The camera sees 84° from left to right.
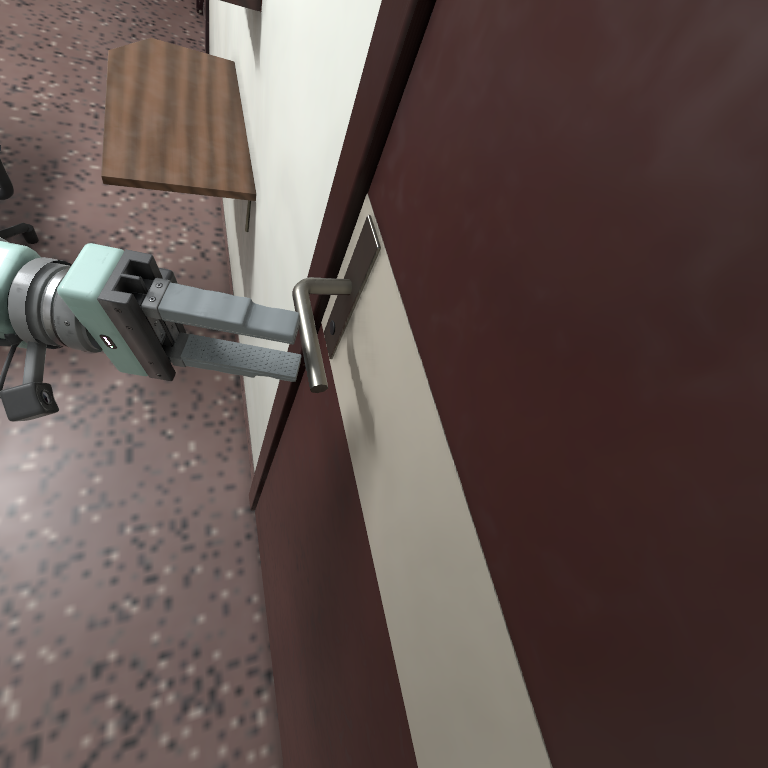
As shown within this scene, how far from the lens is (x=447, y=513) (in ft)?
0.889

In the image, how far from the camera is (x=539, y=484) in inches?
7.77

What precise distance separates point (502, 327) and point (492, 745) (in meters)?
0.233

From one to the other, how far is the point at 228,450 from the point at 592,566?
4.385 ft

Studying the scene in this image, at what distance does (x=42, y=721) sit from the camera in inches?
37.35

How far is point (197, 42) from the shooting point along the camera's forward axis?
239.2 centimetres

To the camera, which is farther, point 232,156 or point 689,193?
point 232,156

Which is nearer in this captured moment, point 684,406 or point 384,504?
point 684,406

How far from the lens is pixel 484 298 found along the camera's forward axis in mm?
226

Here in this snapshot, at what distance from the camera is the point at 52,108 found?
181.0 centimetres

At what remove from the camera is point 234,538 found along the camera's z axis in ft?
4.107

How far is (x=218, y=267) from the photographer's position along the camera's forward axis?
1.699 meters

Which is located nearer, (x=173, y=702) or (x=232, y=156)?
(x=232, y=156)

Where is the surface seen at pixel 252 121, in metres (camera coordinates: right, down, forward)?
(-0.288, -0.575, 0.935)

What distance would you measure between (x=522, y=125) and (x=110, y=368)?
150.5cm

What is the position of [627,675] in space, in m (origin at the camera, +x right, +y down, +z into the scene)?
(0.092, 0.110, 0.161)

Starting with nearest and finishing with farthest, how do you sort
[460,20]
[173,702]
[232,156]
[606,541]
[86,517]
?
[606,541], [460,20], [232,156], [173,702], [86,517]

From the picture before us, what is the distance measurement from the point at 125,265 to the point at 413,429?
0.233 metres

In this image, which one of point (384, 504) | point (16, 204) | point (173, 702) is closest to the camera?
point (384, 504)

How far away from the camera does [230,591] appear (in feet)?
3.888

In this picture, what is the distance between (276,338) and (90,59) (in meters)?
2.638

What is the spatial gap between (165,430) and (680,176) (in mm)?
1443

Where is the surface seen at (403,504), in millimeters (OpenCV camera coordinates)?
(15, 93, 330)
